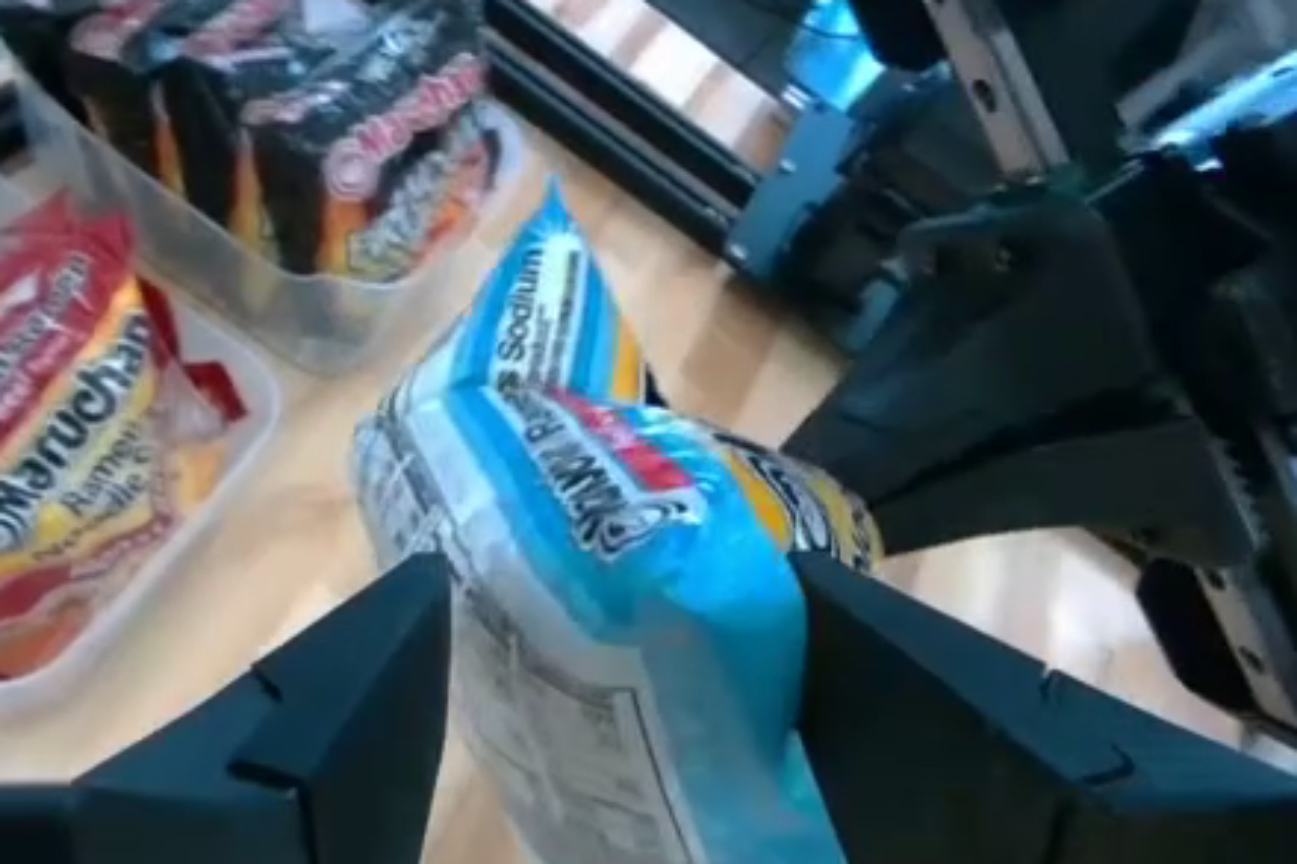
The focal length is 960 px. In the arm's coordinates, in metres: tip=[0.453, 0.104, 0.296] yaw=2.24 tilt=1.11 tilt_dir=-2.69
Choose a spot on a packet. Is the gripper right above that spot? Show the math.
Packet: at (42, 467)
Where the gripper would land: (615, 596)
Error right in the picture ≈ -0.091 m
Error up in the picture ≈ 0.113 m
Picture right, in the arm's axes = (cos(yaw), sin(yaw)) = (cos(2.24), sin(2.24)) = (-0.620, 0.784)
Picture up, in the arm's axes = (-sin(yaw), cos(yaw)) = (-0.784, -0.620)
Move = error right × picture right + error up × picture up = -0.091 × (-0.620, 0.784) + 0.113 × (-0.784, -0.620) = (-0.032, -0.141) m
New position = tip + move = (0.453, 0.104) + (-0.032, -0.141) = (0.421, -0.037) m
Distance to move = √((-0.032)² + (-0.141)²) = 0.145 m
Lined up (within 0.02 m)? 0.145 ≥ 0.02, so no
